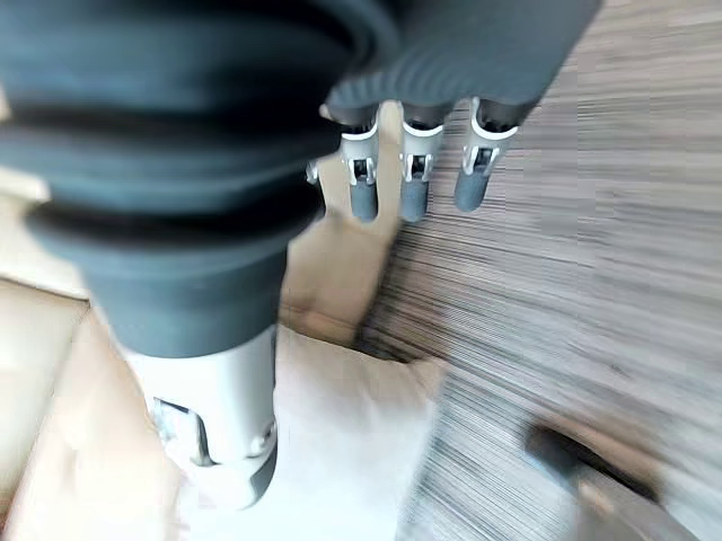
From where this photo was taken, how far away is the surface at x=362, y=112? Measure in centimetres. Around 11.6 cm.
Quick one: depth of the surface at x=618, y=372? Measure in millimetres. Somewhere near 529 mm.
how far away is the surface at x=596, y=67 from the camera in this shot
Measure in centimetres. Maybe 62.1 cm.
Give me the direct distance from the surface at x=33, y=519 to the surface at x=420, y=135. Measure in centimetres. Just about 98.5 cm.
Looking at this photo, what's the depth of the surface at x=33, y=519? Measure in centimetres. Roughly 68.4 cm.
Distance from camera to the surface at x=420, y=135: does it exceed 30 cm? nope
